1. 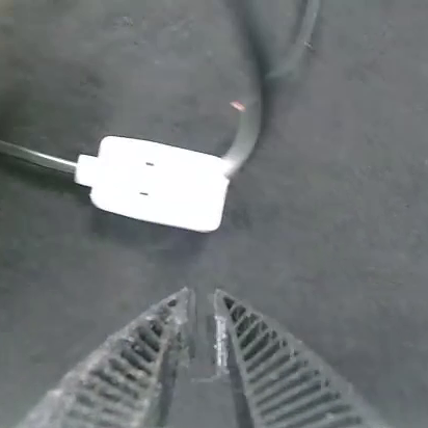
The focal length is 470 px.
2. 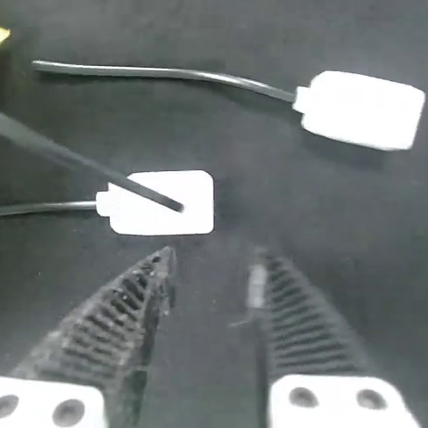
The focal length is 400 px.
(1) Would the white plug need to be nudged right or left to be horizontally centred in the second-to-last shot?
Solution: right
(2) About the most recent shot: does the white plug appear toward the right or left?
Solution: right
